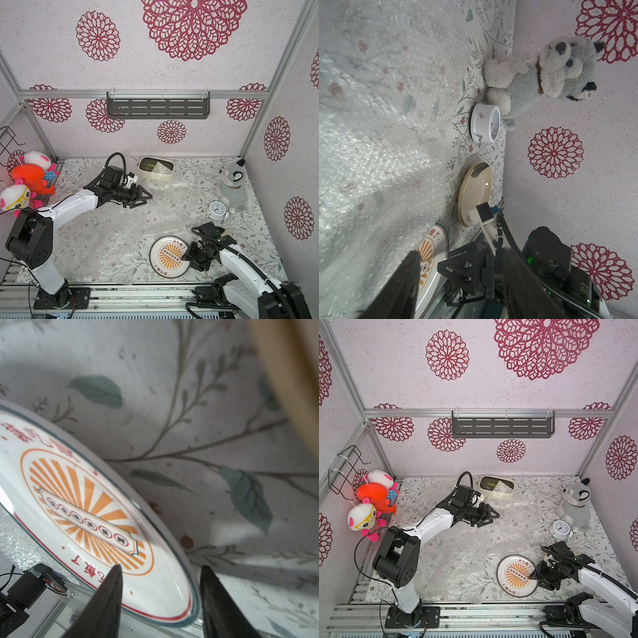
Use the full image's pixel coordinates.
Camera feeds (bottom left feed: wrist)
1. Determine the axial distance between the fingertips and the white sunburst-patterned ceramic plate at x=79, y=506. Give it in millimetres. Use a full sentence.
The forward offset of the white sunburst-patterned ceramic plate at x=79, y=506 from the gripper's fingertips along the gripper's pointing direction is 34 millimetres.
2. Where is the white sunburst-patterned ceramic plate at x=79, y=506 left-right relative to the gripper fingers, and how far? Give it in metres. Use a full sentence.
The TCP must translate sideways to align with the white sunburst-patterned ceramic plate at x=79, y=506, by 0.055 metres left.
